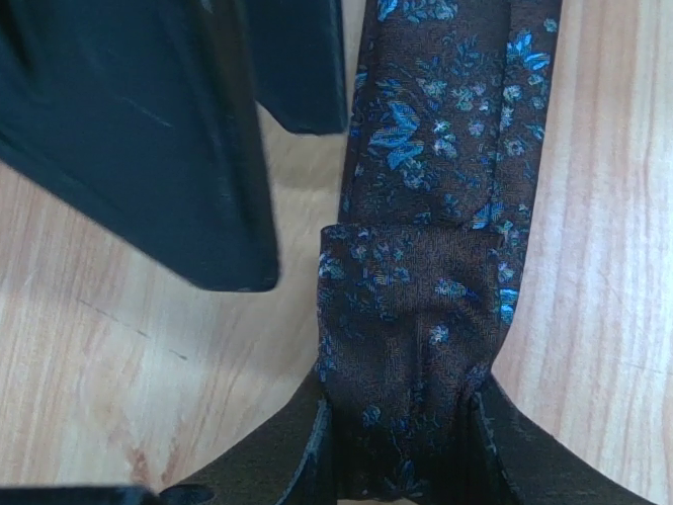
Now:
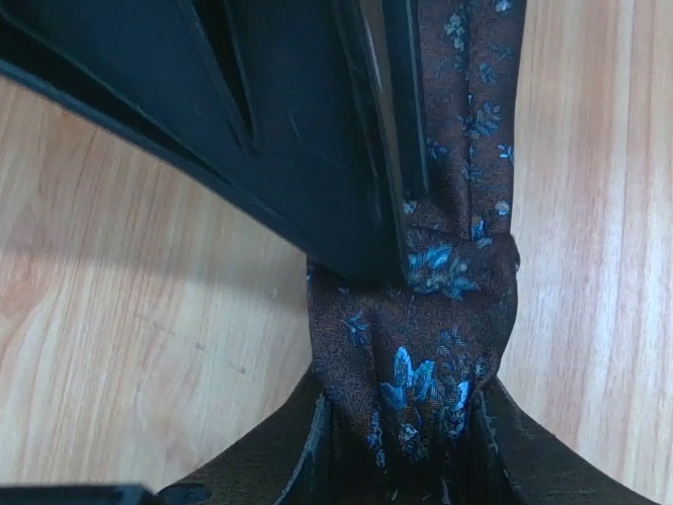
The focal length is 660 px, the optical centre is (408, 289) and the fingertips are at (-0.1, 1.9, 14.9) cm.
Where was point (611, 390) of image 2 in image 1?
[546, 381]
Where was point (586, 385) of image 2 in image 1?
[521, 376]
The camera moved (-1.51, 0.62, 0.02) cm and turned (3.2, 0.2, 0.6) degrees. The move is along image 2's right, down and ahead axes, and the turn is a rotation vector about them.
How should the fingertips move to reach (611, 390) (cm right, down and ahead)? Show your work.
In image 1: (546, 381)
Lens distortion: small
Without the rotation = (546, 381) rotated by (-3.2, -0.2, -0.6) degrees = (546, 417)
Disparity in x = 546 - 611 = -65 px
Pixels from centre = 546 - 408 = 138 px
Depth = (focal length * move right - pixels from centre * move ahead) / disparity = (660 * (-1.51) - 138 * 0.02) / (-65) = (-996.6 - 2.76) / (-65) = -999.36 / (-65) = 15.4 cm
Right of the camera = (x - centre x) * depth / focal length = (611 - 408) * 15.4 / 660 = 4.7 cm
Down from the camera = (y - centre y) * depth / focal length = (390 - 289) * 15.4 / 660 = 2.4 cm
Offset = (right, down, depth) - fingertips = (4.7, 2.4, 15.4) - (-0.1, 1.9, 14.9) = (4.8, 0.5, 0.5) cm
Between the fingers? maybe
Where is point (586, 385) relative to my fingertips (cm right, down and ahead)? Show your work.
In image 1: (521, 376)
Lens distortion: small
Without the rotation = (521, 376) rotated by (-3.2, -0.2, -0.6) degrees = (521, 413)
Disparity in x = 521 - 586 = -65 px
Pixels from centre = 521 - 408 = 113 px
Depth = (focal length * move right - pixels from centre * move ahead) / disparity = (660 * (-1.51) - 113 * 0.02) / (-65) = (-996.6 - 2.26) / (-65) = -998.86 / (-65) = 15.4 cm
Right of the camera = (x - centre x) * depth / focal length = (586 - 408) * 15.4 / 660 = 4.2 cm
Down from the camera = (y - centre y) * depth / focal length = (385 - 289) * 15.4 / 660 = 2.2 cm
Offset = (right, down, depth) - fingertips = (4.2, 2.2, 15.4) - (-0.1, 1.9, 14.9) = (4.3, 0.3, 0.5) cm
Between the fingers? maybe
